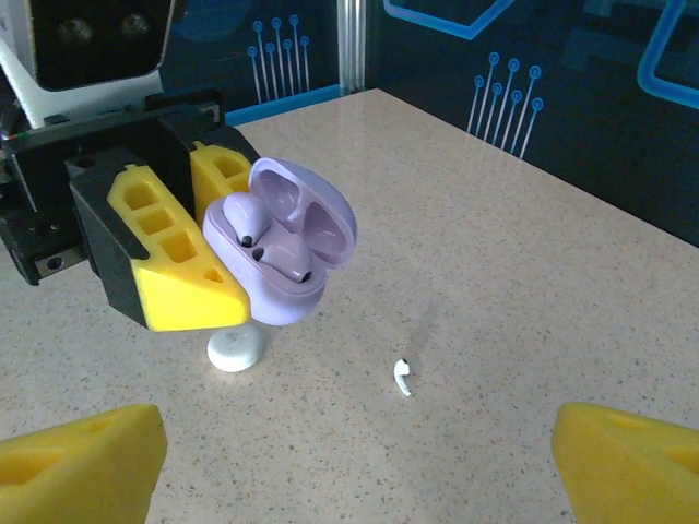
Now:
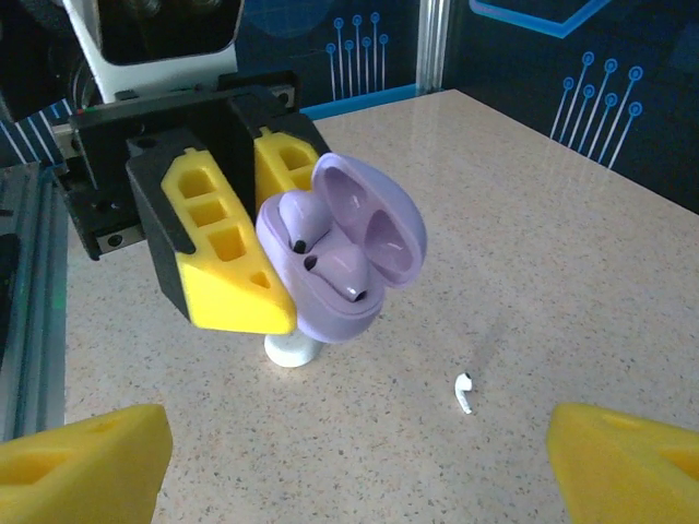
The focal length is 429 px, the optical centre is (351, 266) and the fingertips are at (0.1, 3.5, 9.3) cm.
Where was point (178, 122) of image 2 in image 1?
[114, 142]
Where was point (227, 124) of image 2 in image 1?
[159, 142]
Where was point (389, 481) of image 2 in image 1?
[339, 468]
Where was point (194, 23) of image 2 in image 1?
[123, 49]
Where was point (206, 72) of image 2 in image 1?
[134, 94]
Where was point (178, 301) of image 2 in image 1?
[129, 309]
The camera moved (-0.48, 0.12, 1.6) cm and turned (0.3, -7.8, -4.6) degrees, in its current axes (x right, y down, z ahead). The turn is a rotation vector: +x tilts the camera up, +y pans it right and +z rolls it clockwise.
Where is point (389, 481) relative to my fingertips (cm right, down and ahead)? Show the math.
Same point in image 1: (339, 468)
Lens distortion: small
Without the rotation = (339, 468) rotated by (-0.3, 7.8, 4.6) degrees = (381, 472)
Shift in y = 472 − 481 = -9 px, too small to triangulate
Depth by eye ≈ 29.9 cm
Right of the camera ≈ 2.7 cm
Down from the camera ≈ 15.2 cm
Offset = (right, down, depth) − fingertips = (2.7, 15.2, 29.9) − (0.1, 3.5, 9.3) = (2.6, 11.7, 20.6) cm
Between the fingers? no
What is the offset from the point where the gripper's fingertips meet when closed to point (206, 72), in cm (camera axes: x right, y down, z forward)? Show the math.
Same point in image 1: (134, 94)
Lens distortion: small
Without the rotation = (134, 94) rotated by (-0.3, 7.8, 4.6) degrees = (217, 92)
Shift in y = 92 − 72 = 20 px
Pixels from centre = 92 − 266 = -174 px
Depth = (focal length × move down − pixels from centre × move ahead) / shift = (429 × 0.12 − (-174) × 1.6) / 20 = (51.48 − (-278.4)) / 20 = 329.88 / 20 = 16.5 cm
Right of the camera = (x − centre x) × depth / focal length = (206 − 351) × 16.5 / 429 = -5.6 cm
Down from the camera = (y − centre y) × depth / focal length = (72 − 266) × 16.5 / 429 = -7.5 cm
Offset = (right, down, depth) − fingertips = (-5.6, -7.5, 16.5) − (0.1, 3.5, 9.3) = (-5.7, -11.0, 7.2) cm
Between the fingers? no
